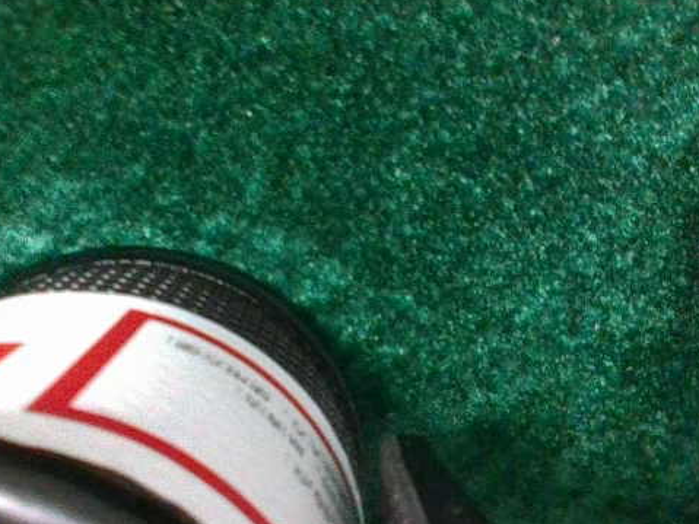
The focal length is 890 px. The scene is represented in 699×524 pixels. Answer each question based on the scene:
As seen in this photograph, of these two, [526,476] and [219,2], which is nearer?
[219,2]

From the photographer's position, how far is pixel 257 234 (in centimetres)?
15.8

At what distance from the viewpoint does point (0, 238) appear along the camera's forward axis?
15.3 centimetres

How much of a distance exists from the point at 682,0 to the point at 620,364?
0.066 m

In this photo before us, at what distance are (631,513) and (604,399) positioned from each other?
2.6 centimetres

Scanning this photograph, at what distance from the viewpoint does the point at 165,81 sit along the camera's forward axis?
0.150 meters

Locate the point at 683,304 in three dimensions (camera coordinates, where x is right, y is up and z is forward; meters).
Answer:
(0.062, -0.008, 0.170)

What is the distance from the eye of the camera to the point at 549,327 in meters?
0.168

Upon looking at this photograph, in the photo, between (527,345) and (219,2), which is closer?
(219,2)

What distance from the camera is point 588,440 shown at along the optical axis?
0.574 feet

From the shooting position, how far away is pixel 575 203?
0.533 feet

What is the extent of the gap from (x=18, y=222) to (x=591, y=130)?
10.1 cm

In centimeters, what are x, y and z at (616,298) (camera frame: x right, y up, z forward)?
(4.9, -0.7, 16.8)

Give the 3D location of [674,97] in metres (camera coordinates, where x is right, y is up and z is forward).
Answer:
(0.057, 0.029, 0.159)

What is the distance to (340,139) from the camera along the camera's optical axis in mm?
155

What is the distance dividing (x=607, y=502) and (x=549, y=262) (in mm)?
52

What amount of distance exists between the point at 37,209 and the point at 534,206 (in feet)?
0.288

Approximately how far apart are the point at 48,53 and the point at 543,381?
4.19 inches

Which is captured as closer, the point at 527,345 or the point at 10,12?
the point at 10,12

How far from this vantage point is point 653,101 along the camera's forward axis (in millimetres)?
159

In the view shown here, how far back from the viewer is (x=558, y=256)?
0.165 m
